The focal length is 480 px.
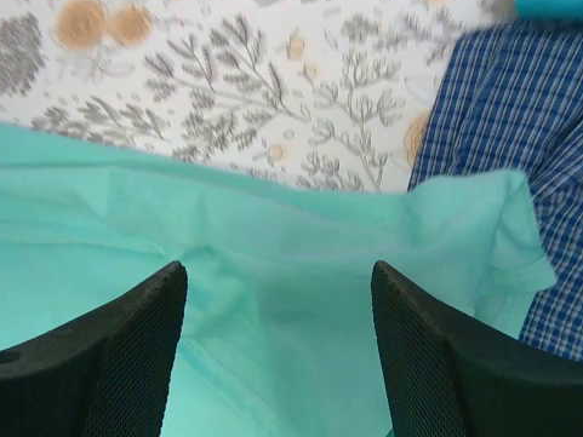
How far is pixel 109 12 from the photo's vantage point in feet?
0.77

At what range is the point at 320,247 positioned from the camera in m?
0.20

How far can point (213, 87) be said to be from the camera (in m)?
0.23

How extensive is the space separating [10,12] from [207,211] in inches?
6.43

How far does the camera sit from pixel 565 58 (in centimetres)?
16.4

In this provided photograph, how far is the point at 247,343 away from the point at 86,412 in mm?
134

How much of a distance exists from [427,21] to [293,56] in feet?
0.19

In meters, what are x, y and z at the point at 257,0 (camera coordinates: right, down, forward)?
(-0.016, -0.101, 0.217)

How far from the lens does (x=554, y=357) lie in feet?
0.26

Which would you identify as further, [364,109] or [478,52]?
[364,109]

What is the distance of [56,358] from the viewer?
7.3 cm

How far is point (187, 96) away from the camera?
228mm

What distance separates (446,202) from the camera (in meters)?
0.18

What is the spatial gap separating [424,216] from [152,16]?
0.16 m

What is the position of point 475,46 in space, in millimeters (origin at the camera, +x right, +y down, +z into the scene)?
(72, -68, 186)

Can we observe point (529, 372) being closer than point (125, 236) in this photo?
Yes

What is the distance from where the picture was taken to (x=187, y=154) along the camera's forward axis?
0.23 meters

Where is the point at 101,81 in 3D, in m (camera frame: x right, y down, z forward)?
(-0.097, -0.070, 0.239)

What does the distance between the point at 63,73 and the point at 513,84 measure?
21.4 centimetres

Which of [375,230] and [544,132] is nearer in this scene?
[544,132]

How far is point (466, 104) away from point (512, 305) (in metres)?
0.08

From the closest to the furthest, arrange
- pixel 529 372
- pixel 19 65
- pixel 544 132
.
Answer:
pixel 529 372 < pixel 544 132 < pixel 19 65

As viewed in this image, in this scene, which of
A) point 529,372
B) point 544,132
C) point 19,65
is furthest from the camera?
point 19,65
